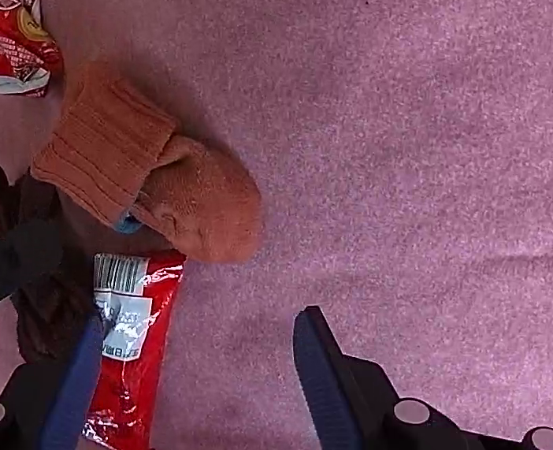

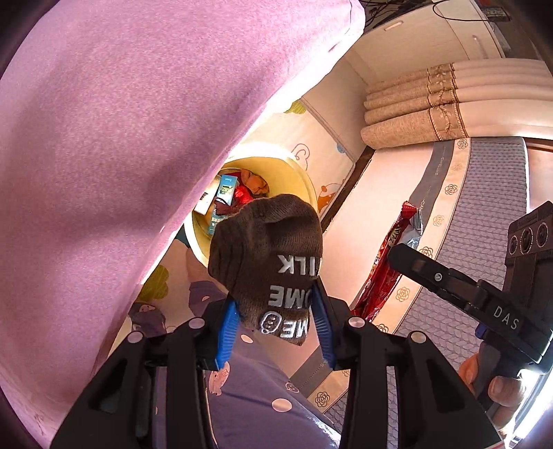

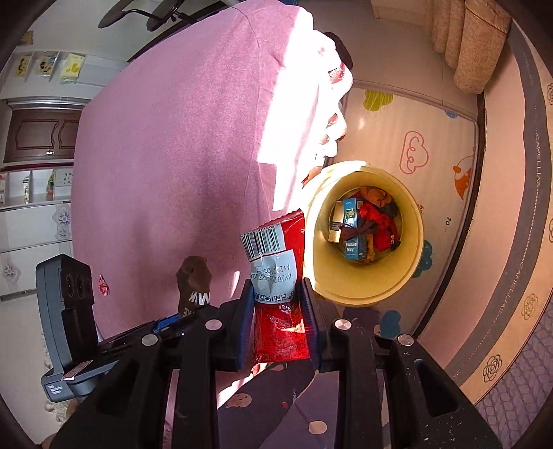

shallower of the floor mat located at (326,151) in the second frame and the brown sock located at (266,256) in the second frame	brown sock
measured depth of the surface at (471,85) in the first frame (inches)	5.1
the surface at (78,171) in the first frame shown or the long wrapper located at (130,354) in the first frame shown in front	surface at (78,171) in the first frame shown
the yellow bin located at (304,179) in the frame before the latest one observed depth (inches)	17.4
